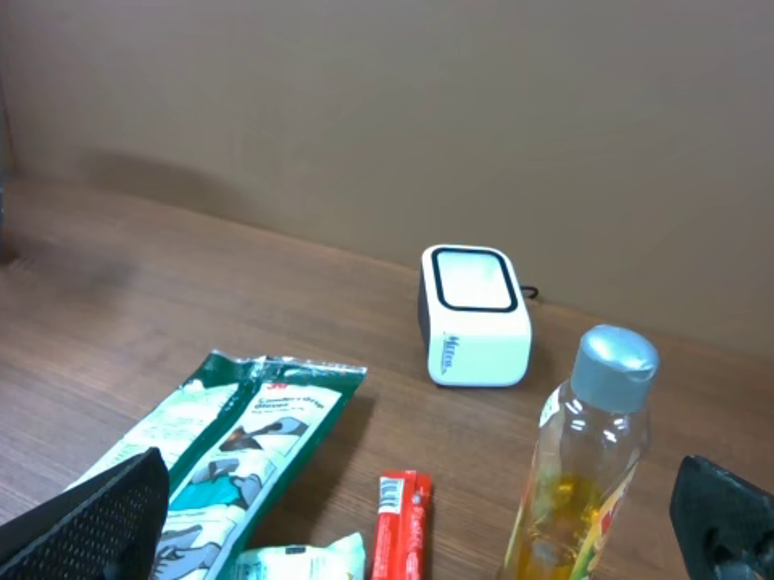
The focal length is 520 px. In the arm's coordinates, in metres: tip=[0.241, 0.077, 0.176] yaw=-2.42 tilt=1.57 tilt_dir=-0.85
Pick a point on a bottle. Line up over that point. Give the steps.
Bottle: pixel (595, 451)
Spot straight below the gripper: below the picture
Error right in the picture ~ 0.078 m
Error up in the picture ~ 0.090 m
Picture right, in the arm's axes = (cos(yaw), sin(yaw)) = (cos(-2.42), sin(-2.42)) = (-0.751, -0.661)
Picture up, in the arm's axes = (-sin(yaw), cos(yaw)) = (0.661, -0.751)
Move = error right * picture right + error up * picture up = 0.078 * (-0.751, -0.661) + 0.090 * (0.661, -0.751) = (0.001, -0.119) m
Target = tip + move = (0.241, 0.077) + (0.001, -0.119) = (0.242, -0.042) m
Length of the move = sqrt(0.001**2 + (-0.119)**2) = 0.119 m
Lined up before the move (within 0.02 m)? 0.119 >= 0.02, so no
